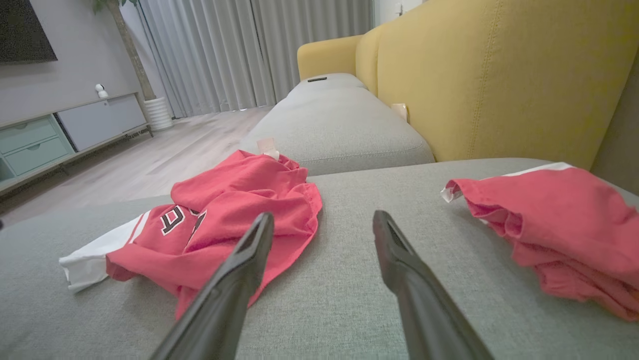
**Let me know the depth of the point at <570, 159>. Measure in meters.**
0.498 meters

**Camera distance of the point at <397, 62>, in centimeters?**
96.5 centimeters

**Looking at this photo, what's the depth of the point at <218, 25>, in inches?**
122.2 inches

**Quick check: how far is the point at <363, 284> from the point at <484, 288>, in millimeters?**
93 millimeters

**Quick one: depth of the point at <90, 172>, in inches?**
75.8 inches

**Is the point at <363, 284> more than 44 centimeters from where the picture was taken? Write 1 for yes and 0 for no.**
0

